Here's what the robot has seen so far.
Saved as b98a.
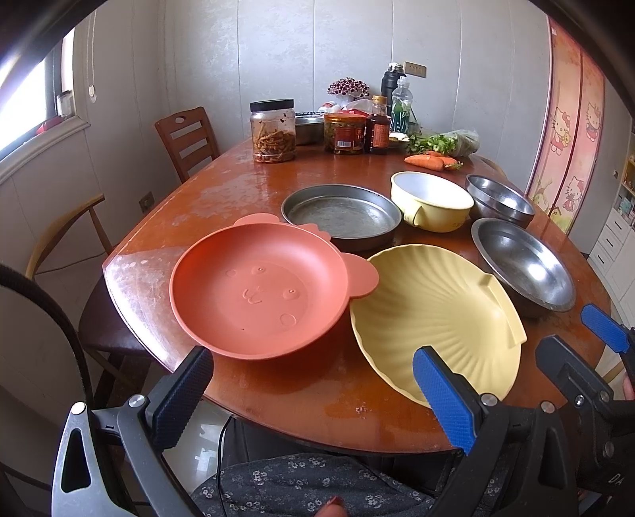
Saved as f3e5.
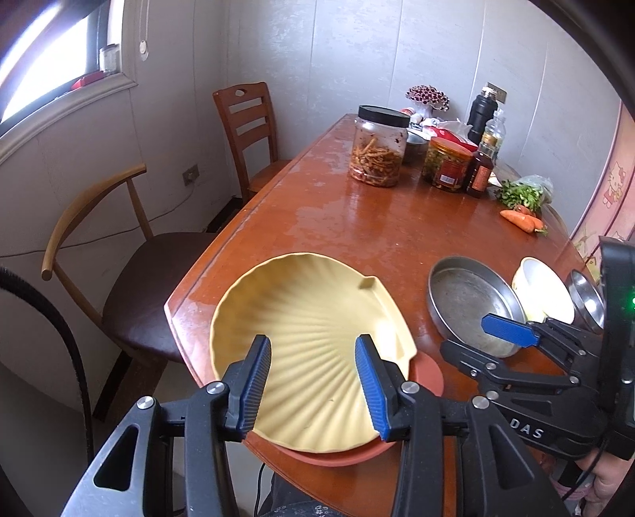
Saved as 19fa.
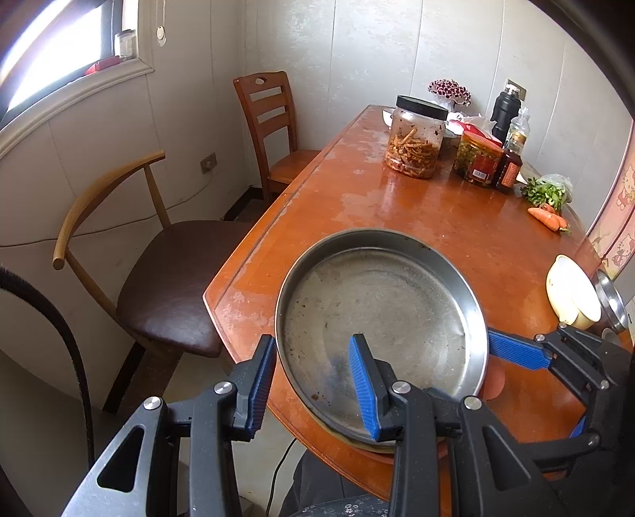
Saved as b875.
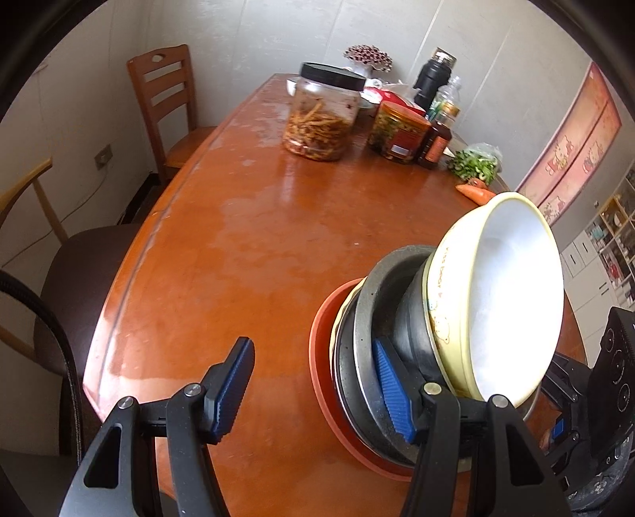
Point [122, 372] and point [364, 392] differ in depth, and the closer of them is point [364, 392].
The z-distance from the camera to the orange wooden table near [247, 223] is 23 centimeters.
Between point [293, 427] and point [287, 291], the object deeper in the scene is point [287, 291].
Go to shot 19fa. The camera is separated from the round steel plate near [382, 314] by 16 centimeters.
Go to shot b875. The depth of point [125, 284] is 16 centimeters.
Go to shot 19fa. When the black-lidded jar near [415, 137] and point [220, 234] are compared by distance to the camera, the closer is the black-lidded jar near [415, 137].
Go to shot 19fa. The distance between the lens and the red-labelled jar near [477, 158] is 37 centimeters.
